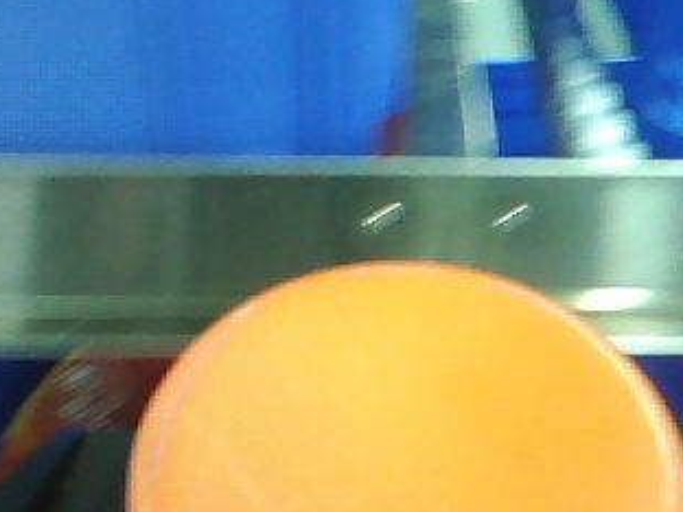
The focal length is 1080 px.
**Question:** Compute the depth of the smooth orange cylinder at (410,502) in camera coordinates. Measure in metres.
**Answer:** It's roughly 0.090 metres from the lens.

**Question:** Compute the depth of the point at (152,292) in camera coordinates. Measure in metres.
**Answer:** It's roughly 0.474 metres from the lens.

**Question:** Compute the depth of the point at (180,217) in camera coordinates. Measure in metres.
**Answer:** It's roughly 0.457 metres from the lens.

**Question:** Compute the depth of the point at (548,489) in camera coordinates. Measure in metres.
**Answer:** It's roughly 0.091 metres from the lens.

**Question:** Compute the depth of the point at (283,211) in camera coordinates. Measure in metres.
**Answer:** It's roughly 0.454 metres from the lens.

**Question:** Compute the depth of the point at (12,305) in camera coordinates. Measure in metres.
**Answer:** It's roughly 0.483 metres from the lens.

